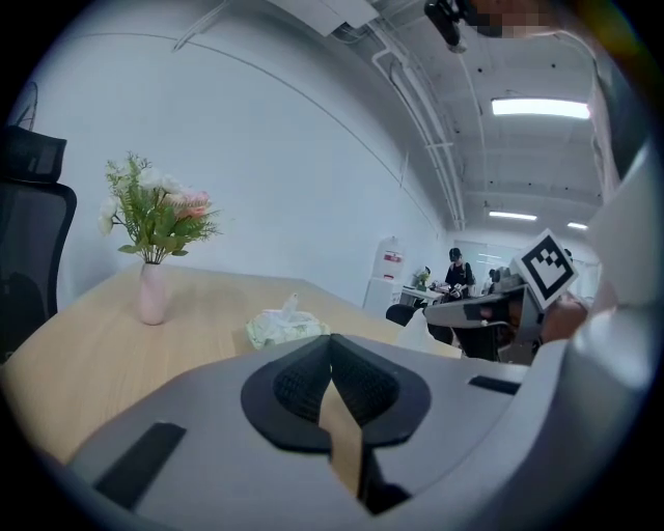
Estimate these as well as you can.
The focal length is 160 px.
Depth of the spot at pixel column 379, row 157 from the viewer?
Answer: approx. 150.6 cm
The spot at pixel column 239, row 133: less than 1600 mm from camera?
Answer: yep
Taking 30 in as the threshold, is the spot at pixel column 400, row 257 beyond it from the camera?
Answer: yep
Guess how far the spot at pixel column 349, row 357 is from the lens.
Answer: approx. 8.5 cm
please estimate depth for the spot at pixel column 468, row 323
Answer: approx. 13.1 cm
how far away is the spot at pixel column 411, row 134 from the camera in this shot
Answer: approx. 200.8 cm
